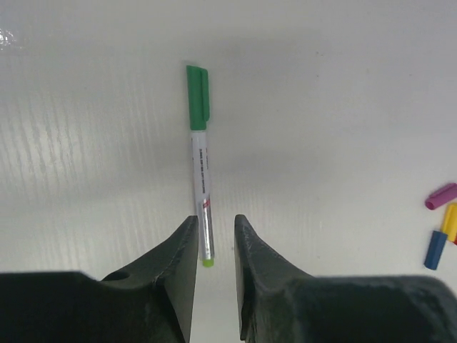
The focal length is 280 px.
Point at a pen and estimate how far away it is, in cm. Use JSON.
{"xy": [197, 75], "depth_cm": 17.6}
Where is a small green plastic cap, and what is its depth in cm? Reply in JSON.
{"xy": [208, 264], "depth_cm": 21.1}
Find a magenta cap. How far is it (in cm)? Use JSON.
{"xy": [445, 196], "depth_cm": 27.3}
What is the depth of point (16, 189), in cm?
16.3
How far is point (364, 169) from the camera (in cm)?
24.4
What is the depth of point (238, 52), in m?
0.189
